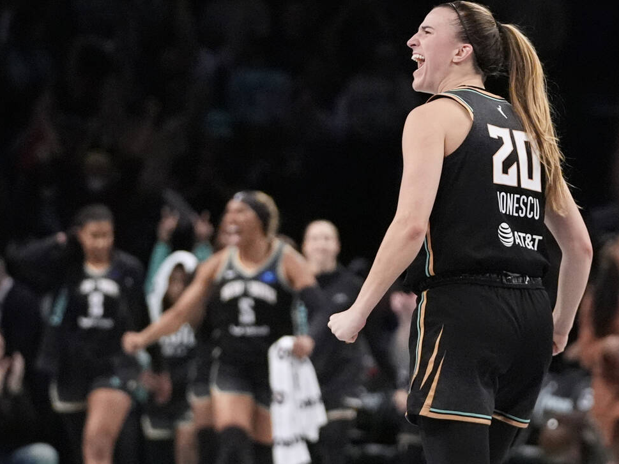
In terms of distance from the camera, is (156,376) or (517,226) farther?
(156,376)

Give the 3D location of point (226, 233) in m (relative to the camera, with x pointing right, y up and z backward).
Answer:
(-0.65, -0.01, -16.42)

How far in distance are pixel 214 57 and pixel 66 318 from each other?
703 cm

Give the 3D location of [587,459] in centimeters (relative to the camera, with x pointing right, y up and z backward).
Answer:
(215, -177, -1628)

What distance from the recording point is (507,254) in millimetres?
5233

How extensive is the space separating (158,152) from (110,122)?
72 centimetres

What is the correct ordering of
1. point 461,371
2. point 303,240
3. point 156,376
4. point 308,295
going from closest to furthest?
point 461,371
point 308,295
point 156,376
point 303,240

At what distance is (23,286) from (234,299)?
4.12 meters

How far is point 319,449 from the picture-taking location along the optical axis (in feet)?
49.2

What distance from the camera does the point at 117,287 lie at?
1557 cm

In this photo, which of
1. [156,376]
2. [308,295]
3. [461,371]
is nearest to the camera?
[461,371]

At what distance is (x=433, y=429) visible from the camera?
506 centimetres

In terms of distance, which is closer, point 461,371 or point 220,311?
point 461,371

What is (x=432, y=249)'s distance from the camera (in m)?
5.30

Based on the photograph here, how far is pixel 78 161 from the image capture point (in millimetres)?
20184

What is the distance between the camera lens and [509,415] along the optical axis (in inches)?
211

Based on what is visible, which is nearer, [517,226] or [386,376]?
[517,226]

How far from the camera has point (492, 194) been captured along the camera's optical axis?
5.28 metres

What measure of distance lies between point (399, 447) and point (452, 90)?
453 inches

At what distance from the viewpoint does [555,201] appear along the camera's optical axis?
5.66 metres

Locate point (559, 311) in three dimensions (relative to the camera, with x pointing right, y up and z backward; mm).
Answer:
(724, -229, -6078)

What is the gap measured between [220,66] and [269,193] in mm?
2004

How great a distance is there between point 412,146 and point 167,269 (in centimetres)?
1253
